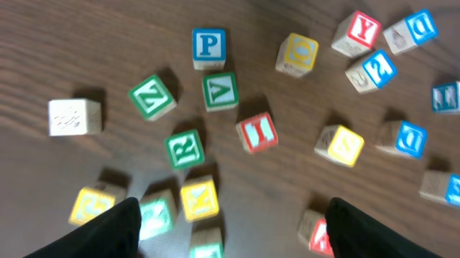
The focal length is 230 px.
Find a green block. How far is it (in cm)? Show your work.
Position in the image: (219, 83)
Opposite edges: (217, 74), (223, 109)
Span in pixels = √((223 − 217)² + (109 − 74)²) = 36 px
Actual span ≈ 3.3 cm
Depth = focal length × actual span ÷ span in pixels = 230 × 3.3 ÷ 36 = 21.1 cm
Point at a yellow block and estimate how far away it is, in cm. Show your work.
Position in the image: (347, 143)
Opposite edges: (338, 161), (353, 132)
Span in pixels = √((353 − 338)² + (161 − 132)²) = 33 px
Actual span ≈ 3.2 cm
Depth = focal length × actual span ÷ span in pixels = 230 × 3.2 ÷ 33 = 22.3 cm
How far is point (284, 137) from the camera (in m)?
0.250
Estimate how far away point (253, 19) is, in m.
0.248
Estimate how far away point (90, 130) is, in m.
0.204
